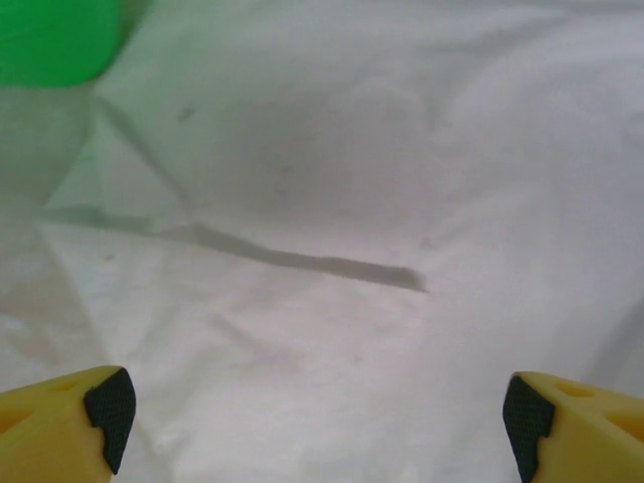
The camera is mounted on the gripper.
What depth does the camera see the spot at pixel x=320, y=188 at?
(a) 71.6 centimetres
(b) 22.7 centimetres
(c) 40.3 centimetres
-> b
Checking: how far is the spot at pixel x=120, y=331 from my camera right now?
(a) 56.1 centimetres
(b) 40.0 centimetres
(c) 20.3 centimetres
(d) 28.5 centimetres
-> c
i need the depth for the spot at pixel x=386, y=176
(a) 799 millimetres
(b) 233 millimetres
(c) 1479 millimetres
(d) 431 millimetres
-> b
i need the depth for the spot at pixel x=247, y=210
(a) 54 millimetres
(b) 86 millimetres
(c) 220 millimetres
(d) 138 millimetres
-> c
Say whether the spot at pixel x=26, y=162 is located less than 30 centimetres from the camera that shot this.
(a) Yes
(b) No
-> a
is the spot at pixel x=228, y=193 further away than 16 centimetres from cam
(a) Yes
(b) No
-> a
